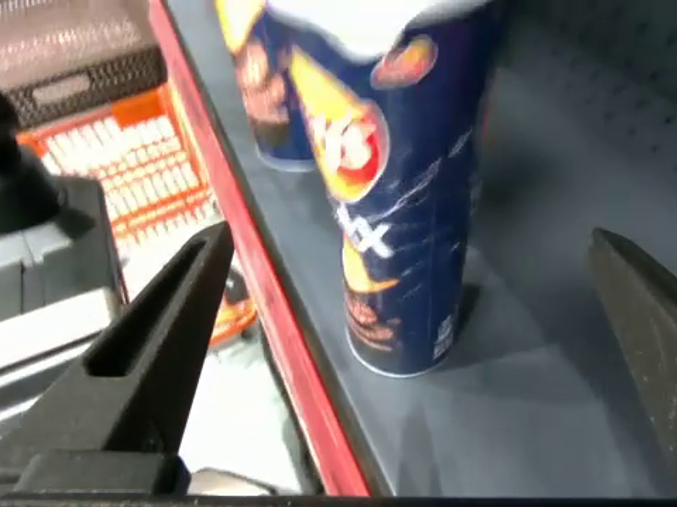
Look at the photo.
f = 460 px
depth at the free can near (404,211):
16.0 cm
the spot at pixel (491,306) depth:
29.3 cm
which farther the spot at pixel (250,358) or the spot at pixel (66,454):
the spot at pixel (250,358)
